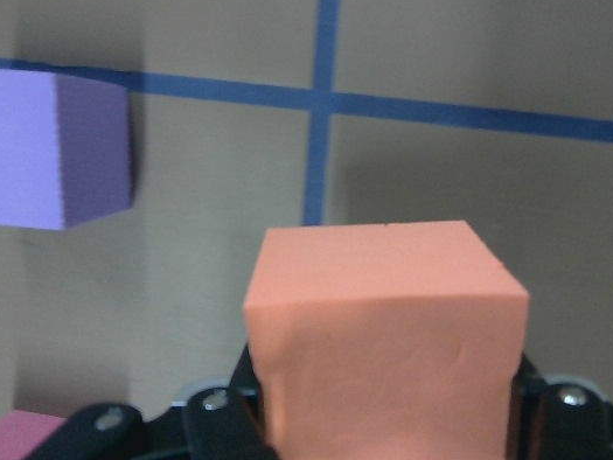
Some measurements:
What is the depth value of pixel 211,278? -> 0.277 m.
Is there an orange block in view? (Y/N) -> Y.
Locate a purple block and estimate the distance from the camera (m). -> 37,147, 0.220 m
